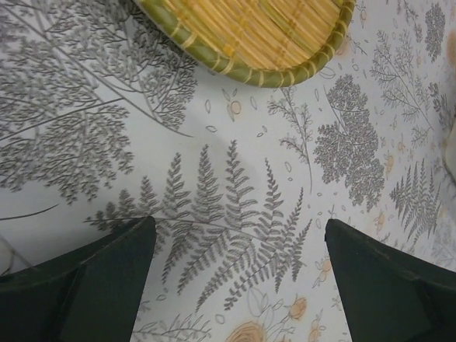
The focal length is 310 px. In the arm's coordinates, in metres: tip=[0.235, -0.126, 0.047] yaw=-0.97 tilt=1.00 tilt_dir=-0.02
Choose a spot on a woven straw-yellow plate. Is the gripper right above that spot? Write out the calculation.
Woven straw-yellow plate: at (265, 43)
Where the gripper would land: (203, 216)
Gap right in the image ~ 0.030 m
Gap up in the image ~ 0.096 m
Image right, in the arm's axes = (cos(yaw), sin(yaw)) = (cos(-0.97), sin(-0.97)) = (0.565, -0.825)
Image up, in the arm's axes = (-sin(yaw), cos(yaw)) = (0.825, 0.565)
Move = gap right * image right + gap up * image up = 0.030 * (0.565, -0.825) + 0.096 * (0.825, 0.565) = (0.096, 0.029) m
Goal = tip + move = (0.235, -0.126) + (0.096, 0.029) = (0.331, -0.097) m
Length of the move = sqrt(0.096**2 + 0.029**2) = 0.100 m
Lined up (within 0.02 m)? 0.100 >= 0.02, so no
